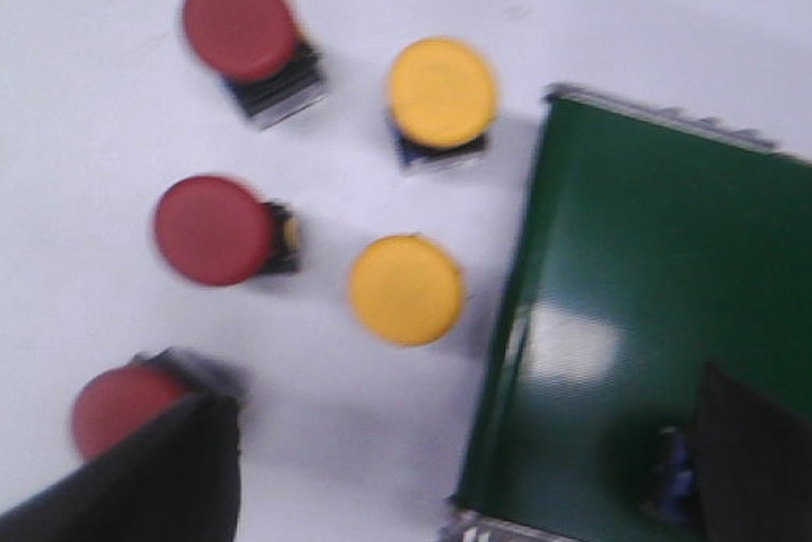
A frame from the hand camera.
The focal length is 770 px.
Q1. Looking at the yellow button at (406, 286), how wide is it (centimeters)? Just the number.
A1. 3.8

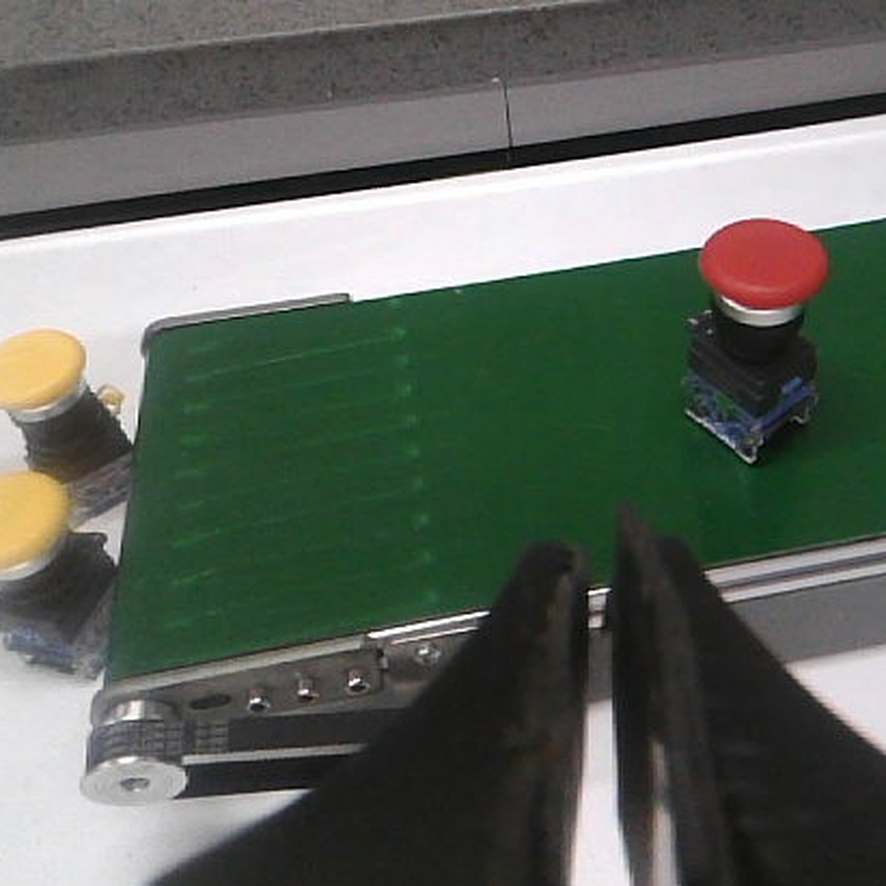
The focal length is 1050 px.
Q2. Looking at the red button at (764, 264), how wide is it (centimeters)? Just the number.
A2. 3.7

